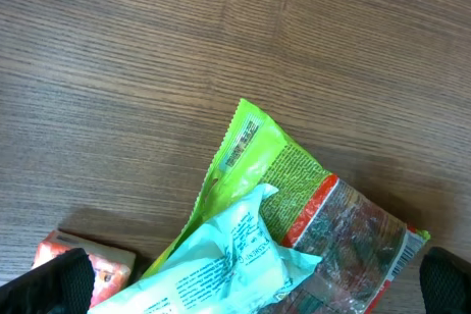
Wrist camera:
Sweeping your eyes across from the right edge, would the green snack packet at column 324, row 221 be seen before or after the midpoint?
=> Before
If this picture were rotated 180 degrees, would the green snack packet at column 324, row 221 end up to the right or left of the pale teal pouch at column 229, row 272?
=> Left
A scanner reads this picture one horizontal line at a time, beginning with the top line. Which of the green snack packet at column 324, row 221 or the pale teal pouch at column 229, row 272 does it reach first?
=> The green snack packet
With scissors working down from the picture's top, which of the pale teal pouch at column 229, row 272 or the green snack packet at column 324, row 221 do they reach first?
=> The green snack packet
